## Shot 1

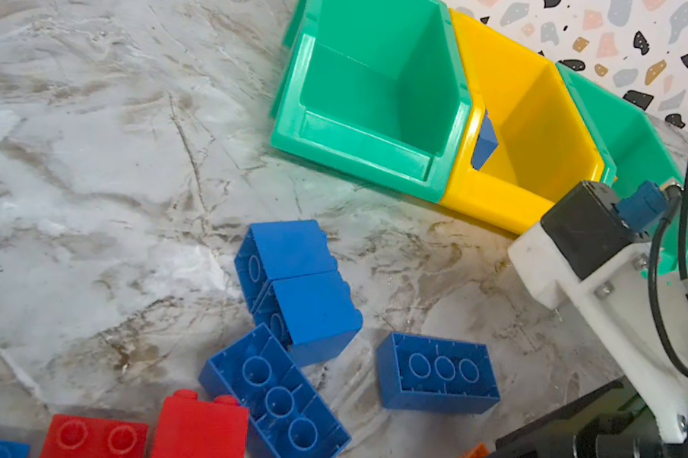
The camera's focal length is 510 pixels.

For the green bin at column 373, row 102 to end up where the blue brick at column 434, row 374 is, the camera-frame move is 4 cm right, 16 cm down and 17 cm back.
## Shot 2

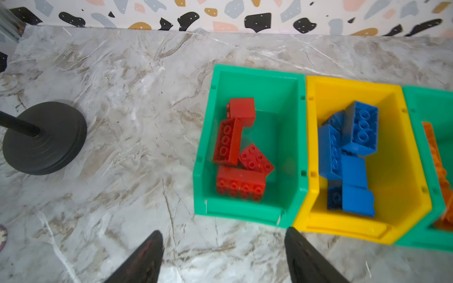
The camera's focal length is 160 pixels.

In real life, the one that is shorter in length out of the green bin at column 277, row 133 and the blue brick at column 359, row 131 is the blue brick.
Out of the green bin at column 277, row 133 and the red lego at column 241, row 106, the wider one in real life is the green bin.
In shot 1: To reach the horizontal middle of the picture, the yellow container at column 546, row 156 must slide left.
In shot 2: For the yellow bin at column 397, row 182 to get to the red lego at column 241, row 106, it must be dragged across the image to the left.
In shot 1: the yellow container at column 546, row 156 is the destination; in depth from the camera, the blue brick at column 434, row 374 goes farther
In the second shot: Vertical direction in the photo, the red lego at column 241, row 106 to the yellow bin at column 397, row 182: down.
